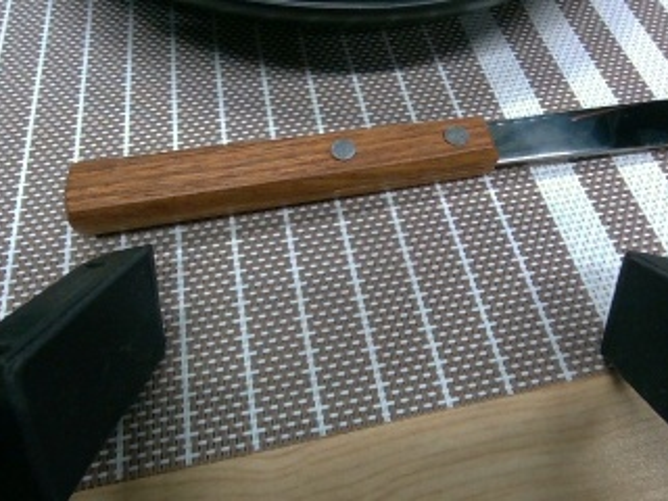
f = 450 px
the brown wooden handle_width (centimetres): 1.4
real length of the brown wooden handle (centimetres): 9.6
